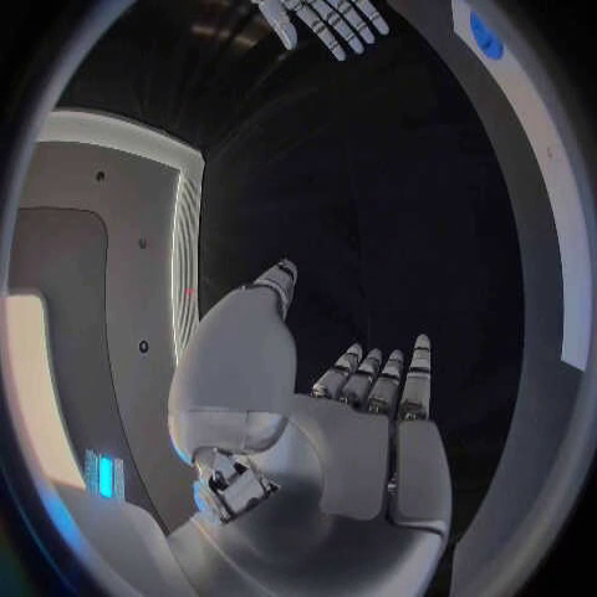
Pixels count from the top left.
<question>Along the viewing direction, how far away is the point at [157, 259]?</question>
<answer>about 951 millimeters</answer>
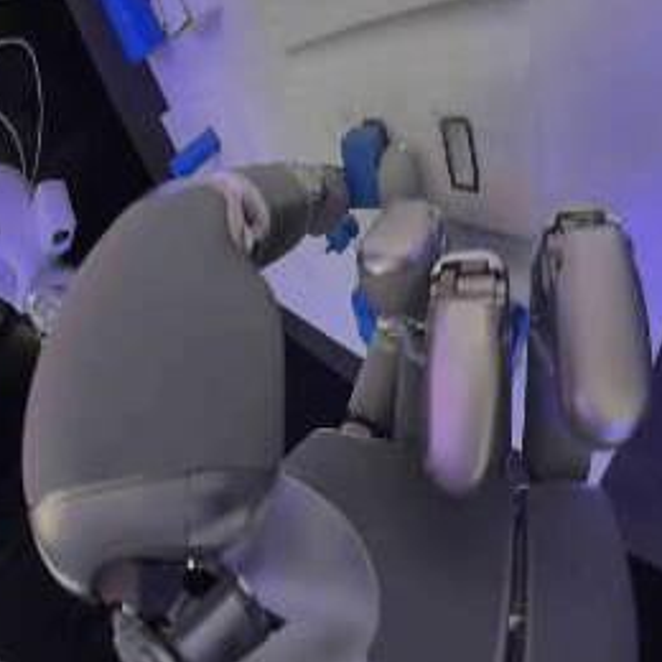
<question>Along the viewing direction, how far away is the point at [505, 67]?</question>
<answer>about 78 millimeters</answer>
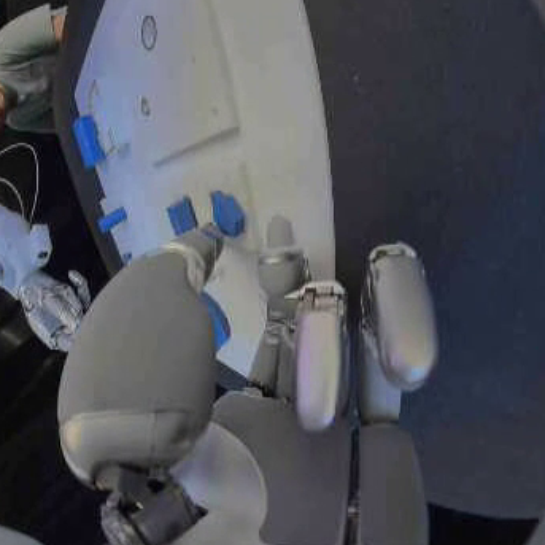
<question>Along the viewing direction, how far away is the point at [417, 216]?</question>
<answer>about 96 millimeters</answer>
